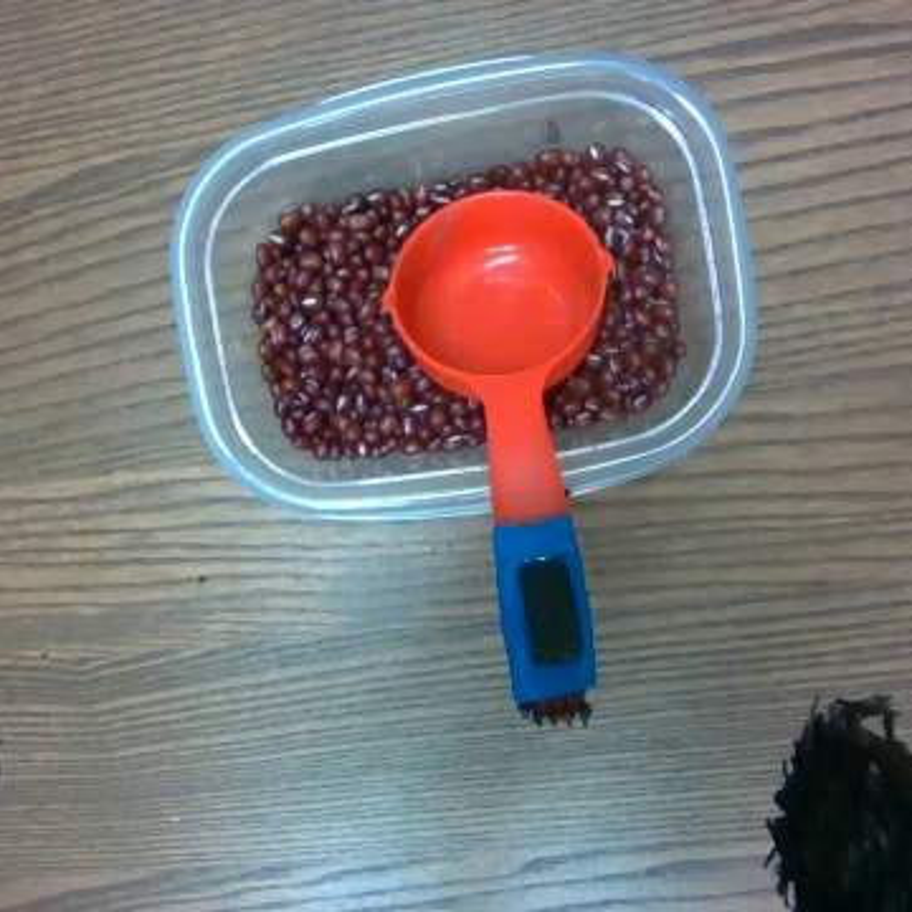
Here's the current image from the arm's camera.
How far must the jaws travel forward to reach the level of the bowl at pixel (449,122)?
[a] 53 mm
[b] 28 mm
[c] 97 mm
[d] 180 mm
d
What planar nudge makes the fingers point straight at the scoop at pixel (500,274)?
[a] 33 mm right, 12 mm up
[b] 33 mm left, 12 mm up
a
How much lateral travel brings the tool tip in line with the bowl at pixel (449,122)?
14 mm right
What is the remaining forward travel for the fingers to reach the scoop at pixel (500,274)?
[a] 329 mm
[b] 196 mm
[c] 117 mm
b
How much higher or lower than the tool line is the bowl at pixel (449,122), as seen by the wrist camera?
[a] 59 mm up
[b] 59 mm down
a
